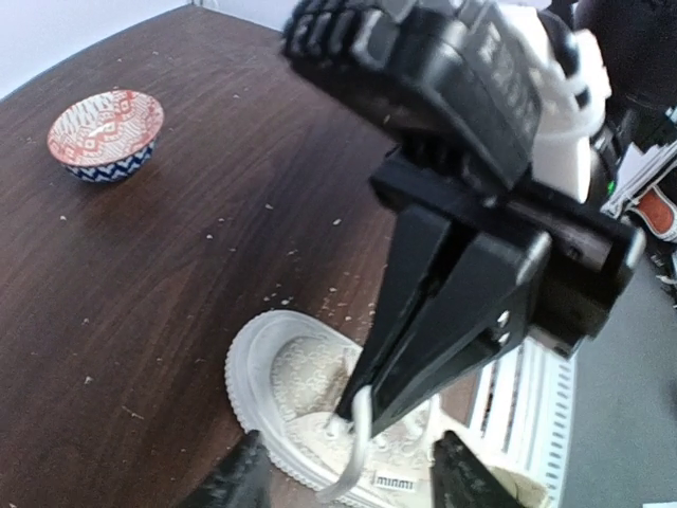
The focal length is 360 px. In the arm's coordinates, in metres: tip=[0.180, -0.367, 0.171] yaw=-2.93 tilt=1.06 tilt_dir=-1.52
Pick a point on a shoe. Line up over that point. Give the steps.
Shoe: at (290, 365)
Going straight down, the gripper lands at: (294, 466)
Gap right in the image ≈ -0.008 m
Gap up in the image ≈ 0.063 m
Image right, in the arm's axes = (cos(yaw), sin(yaw)) = (cos(-2.93), sin(-2.93)) = (-0.978, -0.210)
Image up, in the arm's axes = (-sin(yaw), cos(yaw)) = (0.210, -0.978)
Move = gap right × image right + gap up × image up = -0.008 × (-0.978, -0.210) + 0.063 × (0.210, -0.978) = (0.021, -0.060) m
Target = tip + move = (0.180, -0.367) + (0.021, -0.060) = (0.201, -0.427) m
Distance to move = √(0.021² + (-0.060)²) = 0.064 m
Already lined up (within 0.02 m)? 0.064 ≥ 0.02, so no
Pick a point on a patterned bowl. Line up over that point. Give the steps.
Patterned bowl: at (102, 138)
Going straight down, the gripper lands at: (294, 466)
Gap right in the image ≈ -0.240 m
Gap up in the image ≈ 0.270 m
Image right, in the arm's axes = (cos(yaw), sin(yaw)) = (cos(-2.93), sin(-2.93)) = (-0.978, -0.210)
Image up, in the arm's axes = (-sin(yaw), cos(yaw)) = (0.210, -0.978)
Move = gap right × image right + gap up × image up = -0.240 × (-0.978, -0.210) + 0.270 × (0.210, -0.978) = (0.291, -0.214) m
Target = tip + move = (0.180, -0.367) + (0.291, -0.214) = (0.471, -0.581) m
Distance to move = √(0.291² + (-0.214)²) = 0.361 m
Already lined up (within 0.02 m)? 0.361 ≥ 0.02, so no
